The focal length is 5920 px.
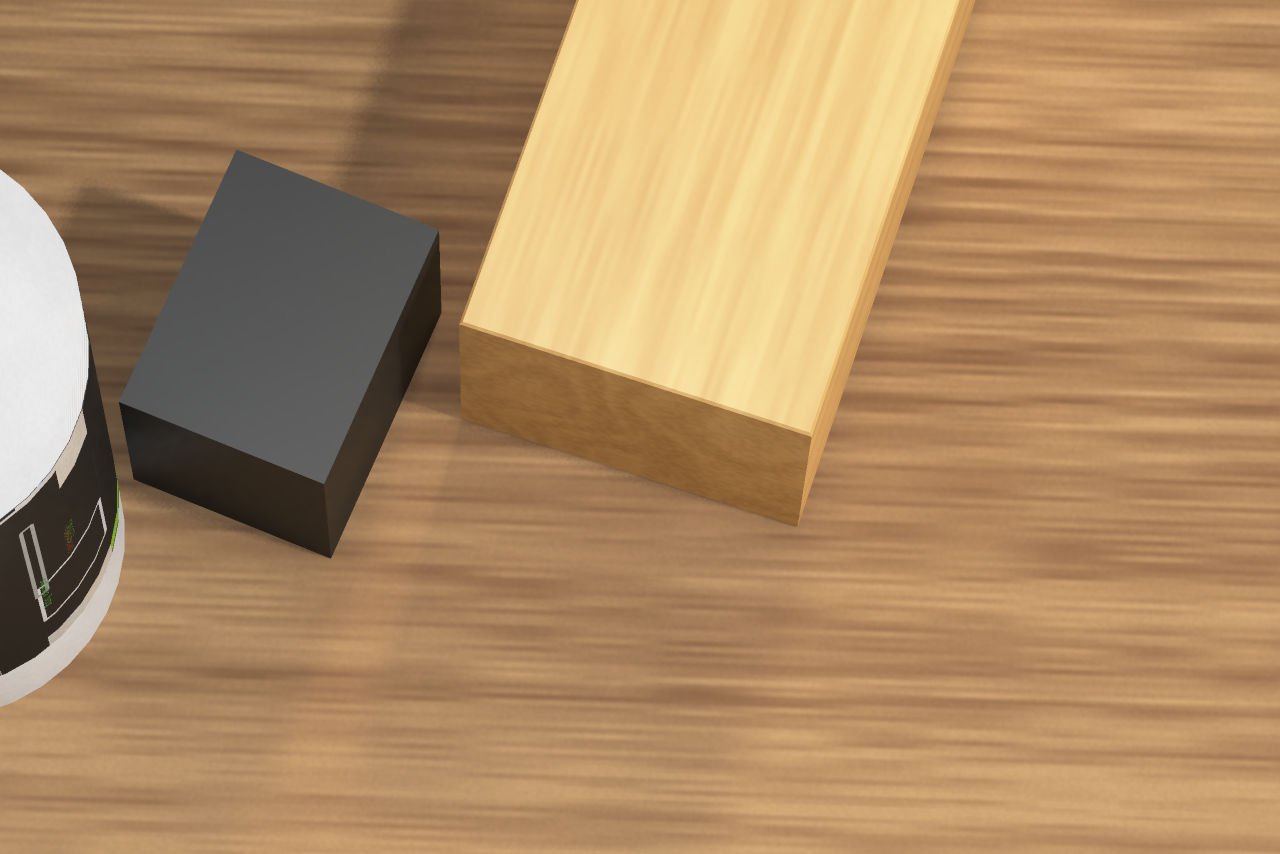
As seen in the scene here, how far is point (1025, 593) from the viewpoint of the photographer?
863 mm

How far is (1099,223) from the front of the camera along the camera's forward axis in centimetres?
88.1

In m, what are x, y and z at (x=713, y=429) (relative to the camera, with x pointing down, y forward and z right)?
(0.000, 0.836, 0.010)

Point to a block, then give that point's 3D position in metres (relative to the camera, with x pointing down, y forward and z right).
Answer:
(282, 353), at (-0.010, 0.834, -0.050)

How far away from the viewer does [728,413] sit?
0.827 m

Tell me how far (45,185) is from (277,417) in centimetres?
7.0

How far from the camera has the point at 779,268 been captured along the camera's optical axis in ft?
2.731

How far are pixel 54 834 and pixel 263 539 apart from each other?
5.3cm

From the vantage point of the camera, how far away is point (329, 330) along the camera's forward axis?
2.742ft

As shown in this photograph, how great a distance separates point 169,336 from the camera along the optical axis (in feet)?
2.739

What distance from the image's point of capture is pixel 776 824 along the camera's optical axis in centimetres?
85.1

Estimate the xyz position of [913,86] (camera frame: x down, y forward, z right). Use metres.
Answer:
(-0.048, 0.842, 0.039)

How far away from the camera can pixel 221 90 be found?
2.903 feet

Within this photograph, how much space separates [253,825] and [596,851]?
0.049 metres

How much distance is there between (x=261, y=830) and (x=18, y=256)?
4.69 inches
